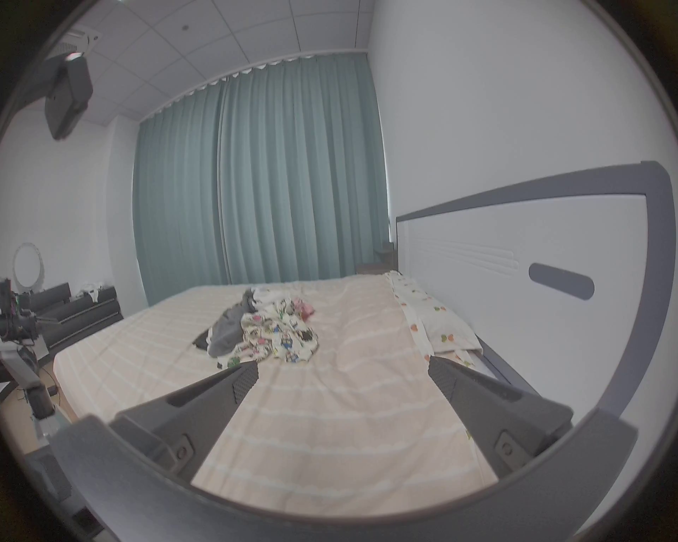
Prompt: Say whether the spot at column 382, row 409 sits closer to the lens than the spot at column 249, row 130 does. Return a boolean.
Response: True

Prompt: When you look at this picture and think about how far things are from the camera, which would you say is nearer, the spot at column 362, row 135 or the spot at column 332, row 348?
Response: The spot at column 332, row 348

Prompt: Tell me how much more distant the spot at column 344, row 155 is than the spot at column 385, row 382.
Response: About 1.19 m

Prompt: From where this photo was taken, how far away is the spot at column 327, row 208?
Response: About 1.66 m

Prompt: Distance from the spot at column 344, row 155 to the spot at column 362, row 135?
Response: About 0.27 m

